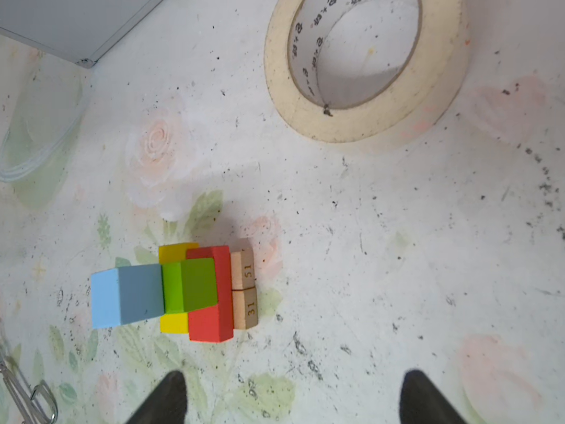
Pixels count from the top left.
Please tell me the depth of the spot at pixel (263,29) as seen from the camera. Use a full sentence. From the viewpoint of this photo, the spot at pixel (263,29) is 270 mm away.
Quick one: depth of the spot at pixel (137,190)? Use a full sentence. Relative to the camera, the spot at pixel (137,190) sits at a depth of 346 mm.
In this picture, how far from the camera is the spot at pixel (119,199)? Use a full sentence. From the lens, the spot at pixel (119,199) is about 363 mm away.
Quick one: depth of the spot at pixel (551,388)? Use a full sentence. From the viewpoint of this photo, the spot at pixel (551,388) is 165 mm away.
